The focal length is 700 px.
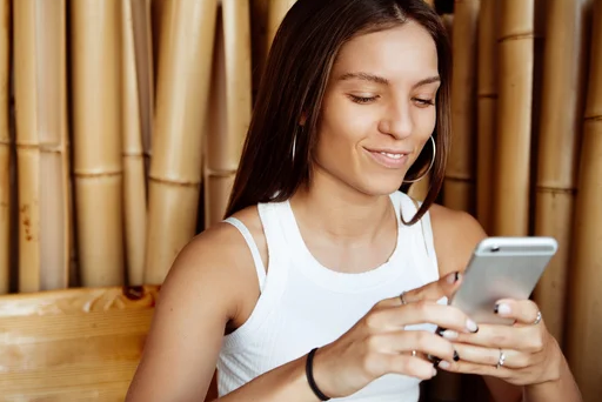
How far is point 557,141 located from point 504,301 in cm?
57

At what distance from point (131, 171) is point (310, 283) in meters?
0.56

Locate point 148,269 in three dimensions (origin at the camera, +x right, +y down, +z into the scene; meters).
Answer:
(-0.29, 0.13, 1.35)

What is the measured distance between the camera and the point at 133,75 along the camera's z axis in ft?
4.51

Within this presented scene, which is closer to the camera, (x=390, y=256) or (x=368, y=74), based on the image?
(x=368, y=74)

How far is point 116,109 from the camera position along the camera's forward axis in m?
1.35

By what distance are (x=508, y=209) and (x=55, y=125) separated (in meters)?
0.85

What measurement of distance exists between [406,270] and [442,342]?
1.41 ft

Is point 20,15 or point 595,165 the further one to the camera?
point 20,15

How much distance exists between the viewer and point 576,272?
3.66 feet

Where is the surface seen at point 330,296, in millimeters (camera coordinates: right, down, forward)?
(43, 138, 1002)

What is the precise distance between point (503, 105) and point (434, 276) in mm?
347

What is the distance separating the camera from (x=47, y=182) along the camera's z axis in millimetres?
1335

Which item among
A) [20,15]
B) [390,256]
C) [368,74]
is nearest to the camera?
[368,74]

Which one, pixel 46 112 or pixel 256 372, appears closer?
pixel 256 372

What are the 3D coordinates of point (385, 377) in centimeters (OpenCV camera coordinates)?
(12, 26, 102)

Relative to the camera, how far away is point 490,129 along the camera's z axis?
1.29 meters

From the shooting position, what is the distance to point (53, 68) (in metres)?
1.31

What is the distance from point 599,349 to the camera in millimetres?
1102

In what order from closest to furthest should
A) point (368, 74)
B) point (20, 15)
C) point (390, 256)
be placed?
1. point (368, 74)
2. point (390, 256)
3. point (20, 15)

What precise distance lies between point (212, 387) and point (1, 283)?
0.45 metres

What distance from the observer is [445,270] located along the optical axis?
1119 millimetres

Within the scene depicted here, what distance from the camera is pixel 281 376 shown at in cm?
73
